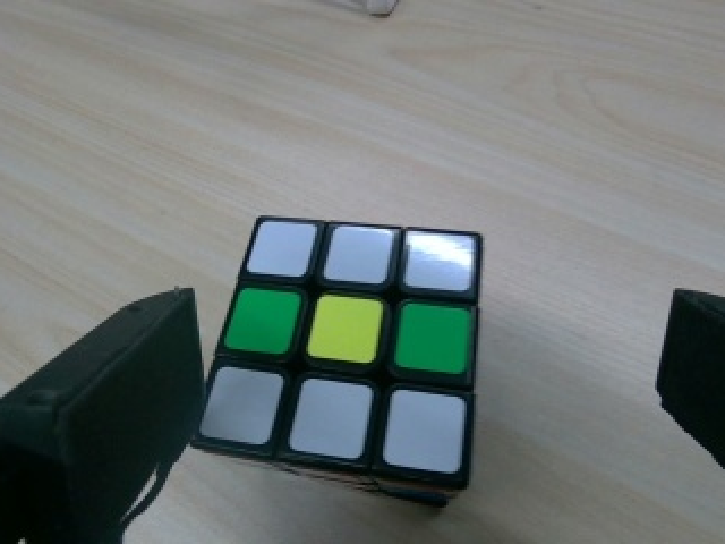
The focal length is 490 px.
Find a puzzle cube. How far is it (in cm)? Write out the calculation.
Position in the image: (345, 345)
Opposite edges: (219, 349), (474, 370)
Apparent size = √((474 − 219)² + (370 − 349)²) = 256 px
Real size ≈ 5.6 cm
Distance = focal length × real size ÷ apparent size = 490 × 5.6 ÷ 256 = 10.7 cm
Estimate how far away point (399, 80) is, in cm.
22.0
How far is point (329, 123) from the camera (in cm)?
21.1
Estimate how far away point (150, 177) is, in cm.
20.5
